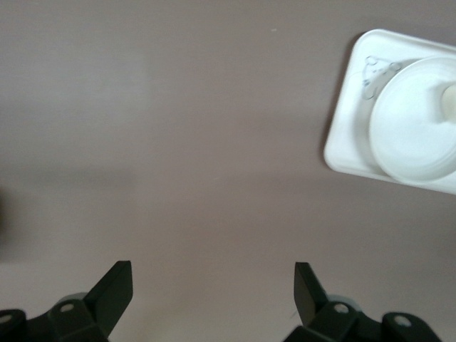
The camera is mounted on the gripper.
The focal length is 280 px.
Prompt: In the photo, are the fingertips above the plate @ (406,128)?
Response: no

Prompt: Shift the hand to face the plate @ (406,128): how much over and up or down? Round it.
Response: 12 inches to the right, 4 inches up

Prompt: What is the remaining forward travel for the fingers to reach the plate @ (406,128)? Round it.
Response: 12 inches

